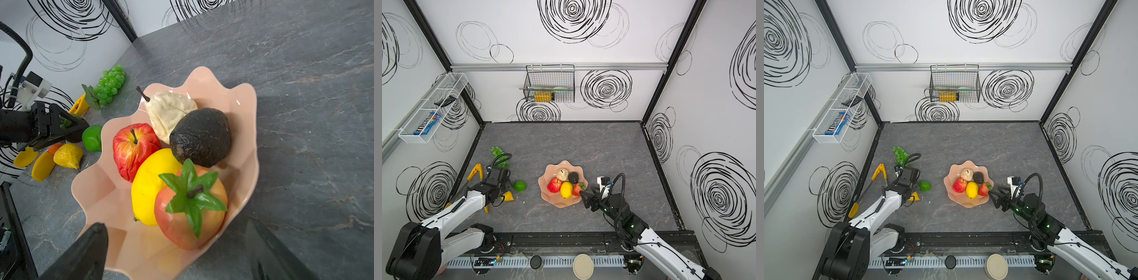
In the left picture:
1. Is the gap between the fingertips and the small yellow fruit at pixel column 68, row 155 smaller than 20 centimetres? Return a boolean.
False
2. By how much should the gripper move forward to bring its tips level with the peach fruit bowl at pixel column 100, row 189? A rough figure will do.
About 5 inches
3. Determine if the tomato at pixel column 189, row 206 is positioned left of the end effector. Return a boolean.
False
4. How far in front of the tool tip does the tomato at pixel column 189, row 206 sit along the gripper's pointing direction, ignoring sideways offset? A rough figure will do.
About 1 inch
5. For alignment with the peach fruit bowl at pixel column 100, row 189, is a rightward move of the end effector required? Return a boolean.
False
